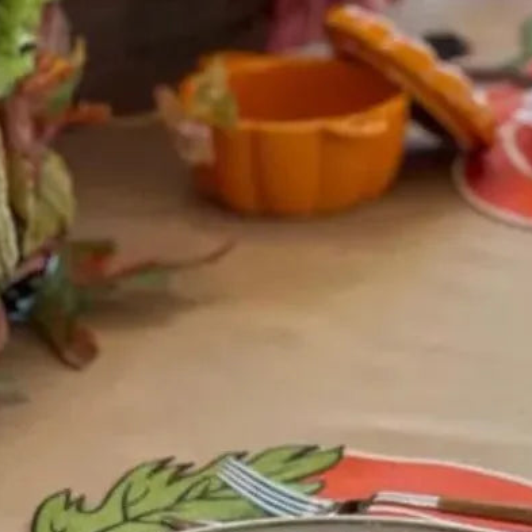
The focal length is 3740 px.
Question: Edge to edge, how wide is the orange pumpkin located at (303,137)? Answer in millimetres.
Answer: Roughly 104 millimetres.

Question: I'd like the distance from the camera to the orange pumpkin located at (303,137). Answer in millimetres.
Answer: Roughly 2016 millimetres.

